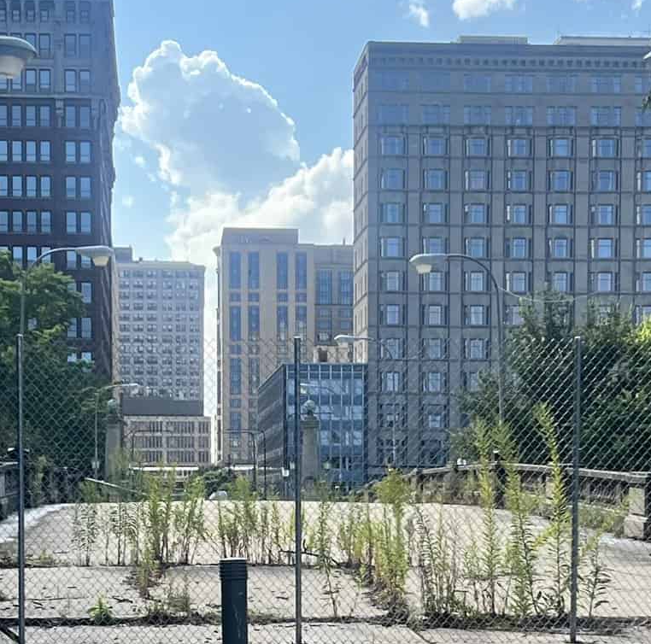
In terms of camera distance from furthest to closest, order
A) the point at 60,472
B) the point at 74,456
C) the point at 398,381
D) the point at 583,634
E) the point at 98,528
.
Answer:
the point at 60,472, the point at 74,456, the point at 98,528, the point at 398,381, the point at 583,634

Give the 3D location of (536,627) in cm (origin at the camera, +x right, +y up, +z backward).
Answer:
(189, -273, -990)

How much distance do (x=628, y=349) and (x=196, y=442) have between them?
22.3 meters

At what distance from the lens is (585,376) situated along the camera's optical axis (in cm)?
3180

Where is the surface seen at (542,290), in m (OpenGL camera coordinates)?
(8.22, 1.18, -42.23)

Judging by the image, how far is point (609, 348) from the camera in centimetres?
3407

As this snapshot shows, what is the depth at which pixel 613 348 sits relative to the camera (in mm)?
34350

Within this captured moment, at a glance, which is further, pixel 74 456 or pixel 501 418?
pixel 74 456

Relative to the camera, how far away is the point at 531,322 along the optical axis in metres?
39.7

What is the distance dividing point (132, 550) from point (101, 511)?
1.11 meters

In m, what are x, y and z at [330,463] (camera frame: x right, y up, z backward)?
(0.06, -1.76, -13.86)

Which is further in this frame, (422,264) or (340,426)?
(422,264)

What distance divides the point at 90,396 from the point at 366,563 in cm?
3575

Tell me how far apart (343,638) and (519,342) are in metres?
23.8

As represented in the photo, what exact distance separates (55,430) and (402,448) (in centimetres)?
662

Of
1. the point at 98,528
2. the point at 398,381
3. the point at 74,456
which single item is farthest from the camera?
the point at 74,456

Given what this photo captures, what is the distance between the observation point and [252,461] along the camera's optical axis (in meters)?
12.4

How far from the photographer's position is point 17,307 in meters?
53.2

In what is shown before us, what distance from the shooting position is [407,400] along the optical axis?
35.0ft

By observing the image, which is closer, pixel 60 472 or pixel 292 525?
pixel 292 525

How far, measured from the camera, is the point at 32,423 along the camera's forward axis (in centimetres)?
1592

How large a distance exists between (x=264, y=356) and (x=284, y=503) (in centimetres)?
717

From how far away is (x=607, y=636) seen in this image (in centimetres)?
962
